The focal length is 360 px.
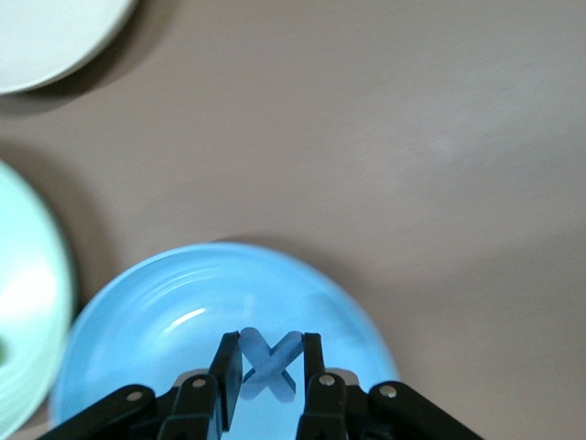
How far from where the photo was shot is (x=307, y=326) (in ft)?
0.718

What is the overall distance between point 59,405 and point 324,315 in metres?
0.165

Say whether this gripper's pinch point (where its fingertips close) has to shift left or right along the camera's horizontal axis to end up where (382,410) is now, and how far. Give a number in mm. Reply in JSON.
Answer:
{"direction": "right", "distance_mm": 36}

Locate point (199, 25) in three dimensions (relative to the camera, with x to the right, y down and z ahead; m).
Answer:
(-0.062, -0.127, 0.228)

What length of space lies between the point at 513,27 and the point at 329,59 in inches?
4.38

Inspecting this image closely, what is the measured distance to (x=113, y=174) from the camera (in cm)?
23.5

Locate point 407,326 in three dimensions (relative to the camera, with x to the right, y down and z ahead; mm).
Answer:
(70, 66, 220)

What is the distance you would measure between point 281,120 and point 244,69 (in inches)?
1.61

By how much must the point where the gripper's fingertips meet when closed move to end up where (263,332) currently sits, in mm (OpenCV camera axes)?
(-9, 8, 54)

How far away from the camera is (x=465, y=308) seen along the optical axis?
217 mm

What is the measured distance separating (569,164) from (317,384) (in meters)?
0.204

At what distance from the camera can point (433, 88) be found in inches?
8.49

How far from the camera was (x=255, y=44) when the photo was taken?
8.84 inches

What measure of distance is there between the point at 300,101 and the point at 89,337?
19.4 centimetres

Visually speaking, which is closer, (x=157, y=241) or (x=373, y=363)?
(x=373, y=363)

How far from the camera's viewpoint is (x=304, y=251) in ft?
0.737

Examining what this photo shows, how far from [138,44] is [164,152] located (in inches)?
2.89

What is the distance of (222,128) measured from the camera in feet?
0.746

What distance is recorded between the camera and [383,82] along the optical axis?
0.716ft

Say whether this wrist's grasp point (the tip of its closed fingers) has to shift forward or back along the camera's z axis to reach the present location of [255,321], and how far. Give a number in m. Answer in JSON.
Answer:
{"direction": "forward", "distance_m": 0.056}

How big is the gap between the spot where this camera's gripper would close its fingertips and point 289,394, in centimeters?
2.1

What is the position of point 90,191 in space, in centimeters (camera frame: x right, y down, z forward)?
(-13.8, -2.0, 23.6)

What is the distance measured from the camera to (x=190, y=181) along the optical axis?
0.230 metres
